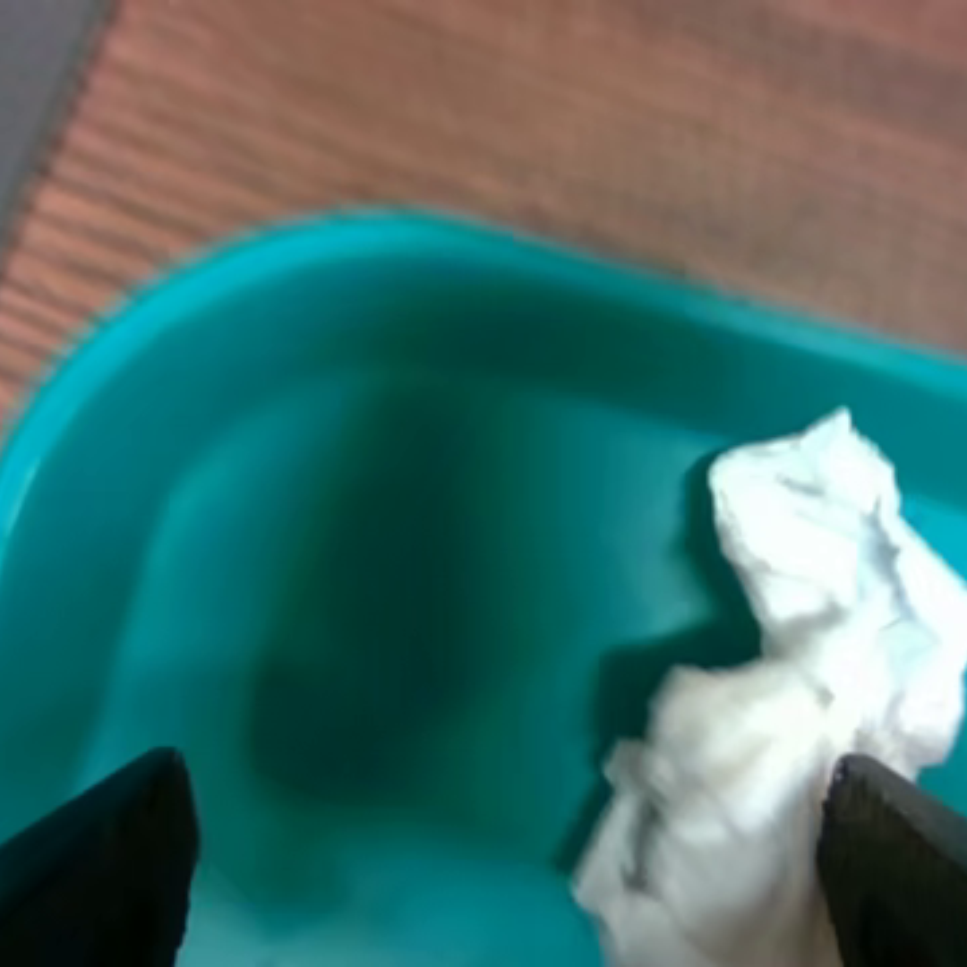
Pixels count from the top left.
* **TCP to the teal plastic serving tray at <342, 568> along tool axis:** 26 millimeters.
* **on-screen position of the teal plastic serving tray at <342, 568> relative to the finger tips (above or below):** Above.
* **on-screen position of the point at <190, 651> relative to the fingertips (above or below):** Above.
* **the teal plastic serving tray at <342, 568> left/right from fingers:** Left by 21 millimeters.
